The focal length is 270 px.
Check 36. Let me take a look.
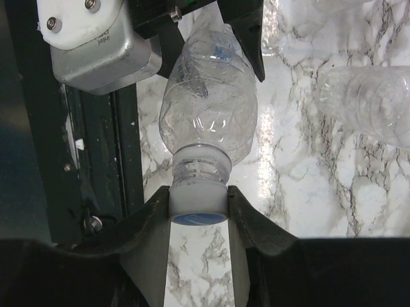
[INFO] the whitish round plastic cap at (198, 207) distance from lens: 120 mm
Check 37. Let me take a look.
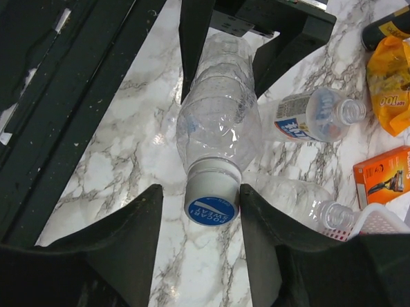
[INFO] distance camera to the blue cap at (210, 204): 141 mm
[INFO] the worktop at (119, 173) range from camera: 403 mm
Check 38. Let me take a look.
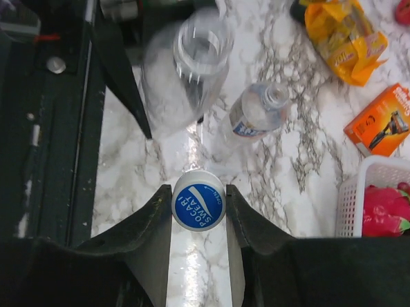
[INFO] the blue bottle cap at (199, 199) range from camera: 131 mm
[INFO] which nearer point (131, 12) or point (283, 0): point (131, 12)
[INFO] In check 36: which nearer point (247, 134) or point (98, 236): point (98, 236)
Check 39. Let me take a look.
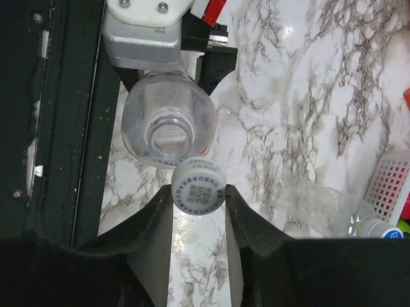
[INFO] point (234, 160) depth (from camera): 437 mm
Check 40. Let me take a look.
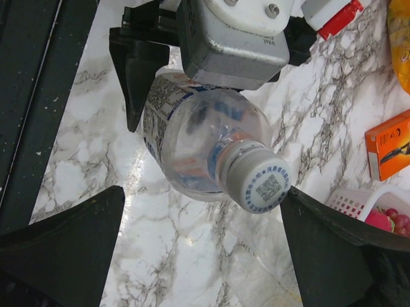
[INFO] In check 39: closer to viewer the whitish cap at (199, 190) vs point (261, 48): the whitish cap at (199, 190)
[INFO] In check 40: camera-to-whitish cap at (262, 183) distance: 121 mm
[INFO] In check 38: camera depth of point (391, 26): 650 mm
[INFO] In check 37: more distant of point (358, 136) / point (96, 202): point (358, 136)
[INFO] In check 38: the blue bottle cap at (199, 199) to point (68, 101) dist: 435 mm
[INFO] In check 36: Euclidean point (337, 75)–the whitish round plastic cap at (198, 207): 269 mm
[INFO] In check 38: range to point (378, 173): 479 mm
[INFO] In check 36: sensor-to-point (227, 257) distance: 436 mm
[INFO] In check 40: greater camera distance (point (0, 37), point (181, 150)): point (0, 37)
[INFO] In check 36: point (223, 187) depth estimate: 129 mm
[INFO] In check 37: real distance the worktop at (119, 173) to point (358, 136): 491 mm
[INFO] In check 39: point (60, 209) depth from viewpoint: 399 mm
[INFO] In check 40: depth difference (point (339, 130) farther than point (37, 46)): 165 mm
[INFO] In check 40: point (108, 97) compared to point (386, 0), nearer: point (108, 97)
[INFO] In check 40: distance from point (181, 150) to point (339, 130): 419 mm
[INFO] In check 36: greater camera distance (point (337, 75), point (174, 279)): point (174, 279)
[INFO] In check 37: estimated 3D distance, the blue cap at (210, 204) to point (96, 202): 301 mm
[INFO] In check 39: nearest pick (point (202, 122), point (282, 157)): point (202, 122)
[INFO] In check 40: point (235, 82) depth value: 123 mm
